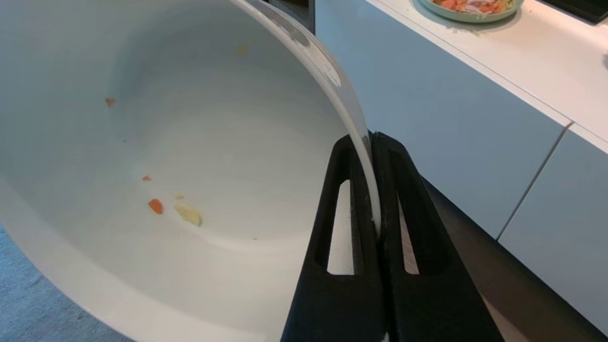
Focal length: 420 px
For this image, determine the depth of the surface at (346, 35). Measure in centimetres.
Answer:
about 83.8cm
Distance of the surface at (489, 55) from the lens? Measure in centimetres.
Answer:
about 61.9cm
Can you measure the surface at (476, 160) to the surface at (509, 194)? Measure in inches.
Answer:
about 3.0in
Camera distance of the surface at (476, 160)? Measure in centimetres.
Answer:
about 68.5cm
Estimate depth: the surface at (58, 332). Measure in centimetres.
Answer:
about 78.1cm
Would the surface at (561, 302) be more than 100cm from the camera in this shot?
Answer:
no
